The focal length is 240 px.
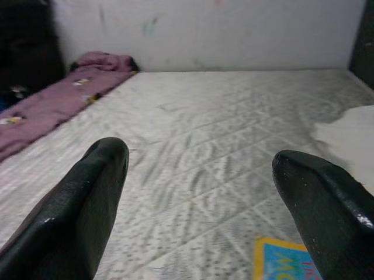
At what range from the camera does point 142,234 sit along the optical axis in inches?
20.25

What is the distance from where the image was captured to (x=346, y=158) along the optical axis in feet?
1.758

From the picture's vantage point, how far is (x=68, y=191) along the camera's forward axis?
2.45 inches

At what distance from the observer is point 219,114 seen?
3.161 ft

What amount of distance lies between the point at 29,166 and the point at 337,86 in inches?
50.91

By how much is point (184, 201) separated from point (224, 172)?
0.148 metres

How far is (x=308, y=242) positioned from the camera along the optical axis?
0.256 ft

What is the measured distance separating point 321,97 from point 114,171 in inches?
44.19

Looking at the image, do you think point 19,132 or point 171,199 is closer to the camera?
point 171,199

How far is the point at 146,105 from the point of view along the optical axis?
110.4cm

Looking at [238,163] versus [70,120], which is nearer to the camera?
[238,163]

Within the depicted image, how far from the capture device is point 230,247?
47.2 cm

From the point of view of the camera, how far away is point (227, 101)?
3.489 feet

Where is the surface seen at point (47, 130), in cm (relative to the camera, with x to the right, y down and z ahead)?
(-57.6, -3.5, 96.6)

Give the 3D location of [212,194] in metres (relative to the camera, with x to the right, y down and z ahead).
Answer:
(0.061, 0.137, 0.598)

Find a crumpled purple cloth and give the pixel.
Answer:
(52, 99)

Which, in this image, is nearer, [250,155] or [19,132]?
[250,155]

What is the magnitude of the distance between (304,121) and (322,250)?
34.75 inches
